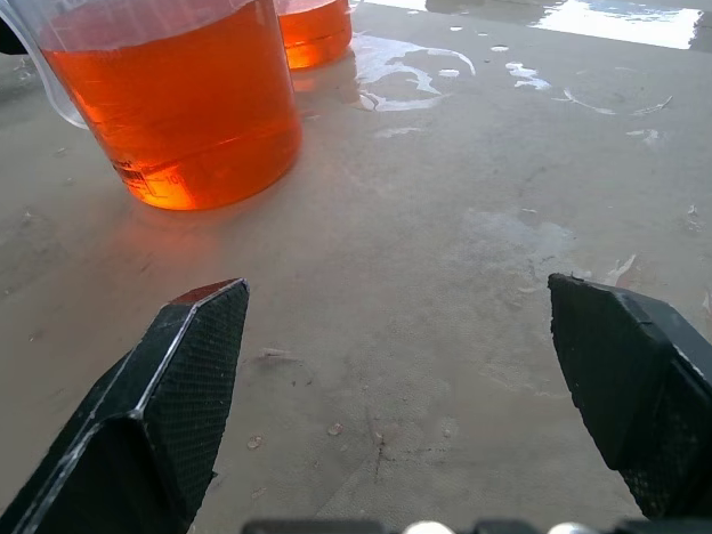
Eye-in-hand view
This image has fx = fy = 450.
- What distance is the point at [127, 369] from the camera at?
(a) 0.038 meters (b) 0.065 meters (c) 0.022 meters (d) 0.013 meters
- b
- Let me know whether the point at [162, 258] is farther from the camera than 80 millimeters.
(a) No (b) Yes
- b
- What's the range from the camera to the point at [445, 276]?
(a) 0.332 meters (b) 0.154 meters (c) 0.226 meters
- b
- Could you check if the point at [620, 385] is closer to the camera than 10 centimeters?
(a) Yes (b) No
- a
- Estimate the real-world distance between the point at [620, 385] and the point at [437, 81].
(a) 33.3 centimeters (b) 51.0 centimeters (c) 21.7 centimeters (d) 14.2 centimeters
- c
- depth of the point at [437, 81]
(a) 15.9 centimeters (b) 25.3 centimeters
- b
